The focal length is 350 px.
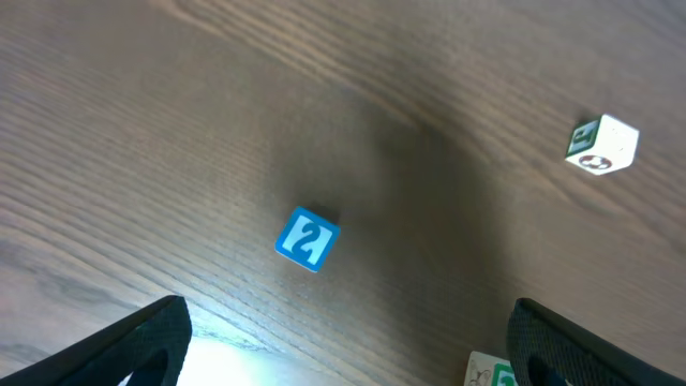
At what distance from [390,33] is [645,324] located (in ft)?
0.963

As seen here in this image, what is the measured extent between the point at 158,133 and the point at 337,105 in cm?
12.6

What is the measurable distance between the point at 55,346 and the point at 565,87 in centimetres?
40.8

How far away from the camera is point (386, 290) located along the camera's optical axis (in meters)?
0.236

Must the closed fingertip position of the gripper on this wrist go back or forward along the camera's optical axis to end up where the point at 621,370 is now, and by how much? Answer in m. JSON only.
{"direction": "back", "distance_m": 0.037}

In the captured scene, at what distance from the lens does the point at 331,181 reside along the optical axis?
24.6 cm

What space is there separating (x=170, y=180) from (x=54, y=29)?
5.42 inches

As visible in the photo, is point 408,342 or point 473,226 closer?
point 408,342

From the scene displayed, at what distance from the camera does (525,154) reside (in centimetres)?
27.1

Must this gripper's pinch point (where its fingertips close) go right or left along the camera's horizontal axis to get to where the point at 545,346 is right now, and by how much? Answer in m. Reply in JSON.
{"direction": "right", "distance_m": 0.046}

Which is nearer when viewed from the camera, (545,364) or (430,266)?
(545,364)

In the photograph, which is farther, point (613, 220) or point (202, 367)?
point (613, 220)

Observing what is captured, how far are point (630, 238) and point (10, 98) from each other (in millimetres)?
457

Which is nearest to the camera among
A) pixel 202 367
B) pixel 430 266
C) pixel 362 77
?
pixel 202 367

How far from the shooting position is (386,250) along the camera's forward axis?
0.241 m

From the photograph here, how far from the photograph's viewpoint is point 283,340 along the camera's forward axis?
0.221 m

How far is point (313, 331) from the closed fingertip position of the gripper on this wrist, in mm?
142

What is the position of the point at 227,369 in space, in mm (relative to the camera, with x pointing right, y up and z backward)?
(-73, -108, -213)

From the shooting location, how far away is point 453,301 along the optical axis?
24.0 centimetres

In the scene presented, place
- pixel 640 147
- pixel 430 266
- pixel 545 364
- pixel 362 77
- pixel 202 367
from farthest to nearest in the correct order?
1. pixel 640 147
2. pixel 362 77
3. pixel 430 266
4. pixel 202 367
5. pixel 545 364

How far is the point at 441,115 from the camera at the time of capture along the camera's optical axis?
268mm

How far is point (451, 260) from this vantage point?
9.69 inches

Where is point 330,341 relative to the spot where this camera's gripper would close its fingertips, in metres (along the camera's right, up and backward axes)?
(-0.009, -0.062, -0.129)

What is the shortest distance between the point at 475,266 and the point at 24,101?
32.7cm

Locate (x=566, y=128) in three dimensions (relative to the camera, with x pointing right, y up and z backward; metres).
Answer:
(0.180, 0.054, -0.282)

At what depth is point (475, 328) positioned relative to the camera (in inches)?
9.39

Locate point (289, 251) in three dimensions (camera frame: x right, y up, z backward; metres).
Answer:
(-0.032, -0.033, -0.202)
